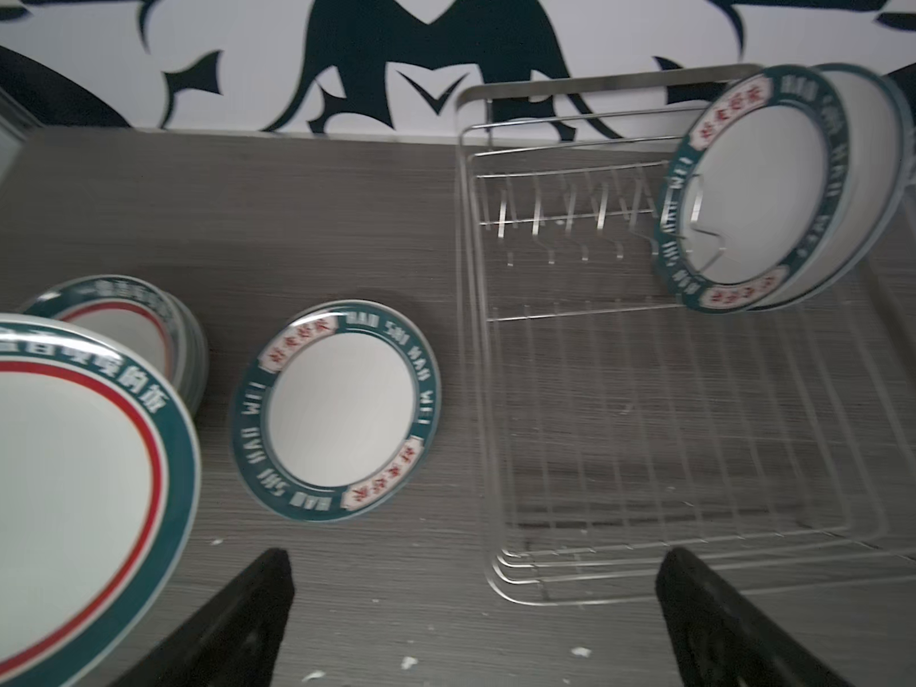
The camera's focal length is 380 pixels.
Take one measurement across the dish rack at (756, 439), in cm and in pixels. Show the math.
Actual span ≈ 45.7 cm
Edge pixels: (461, 353), (903, 314)
Span in pixels = sqrt((903 - 461)^2 + (353 - 314)^2) = 444 px
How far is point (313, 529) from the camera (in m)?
0.341
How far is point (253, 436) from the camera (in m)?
0.332
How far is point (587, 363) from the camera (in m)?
0.385
